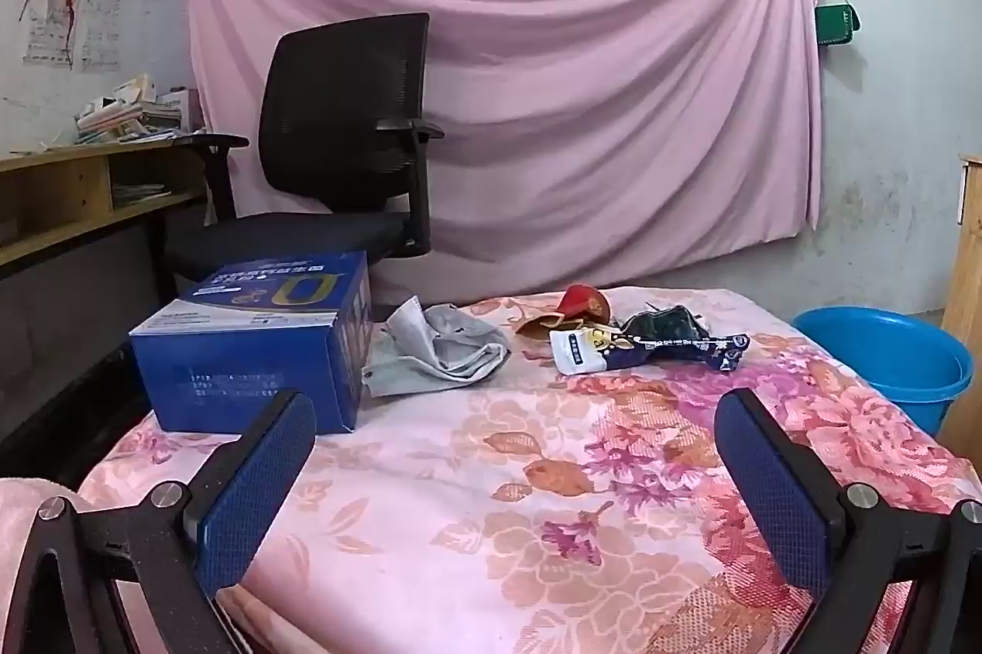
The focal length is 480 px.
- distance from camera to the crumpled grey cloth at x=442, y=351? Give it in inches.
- 12.7 in
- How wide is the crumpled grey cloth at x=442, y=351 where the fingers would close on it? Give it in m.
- 0.060 m
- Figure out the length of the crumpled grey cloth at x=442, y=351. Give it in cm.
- 9.7 cm
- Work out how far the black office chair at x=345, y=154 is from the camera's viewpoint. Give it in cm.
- 104.8 cm
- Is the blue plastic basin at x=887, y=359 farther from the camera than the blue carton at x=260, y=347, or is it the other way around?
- the blue plastic basin
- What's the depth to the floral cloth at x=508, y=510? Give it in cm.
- 19.5 cm
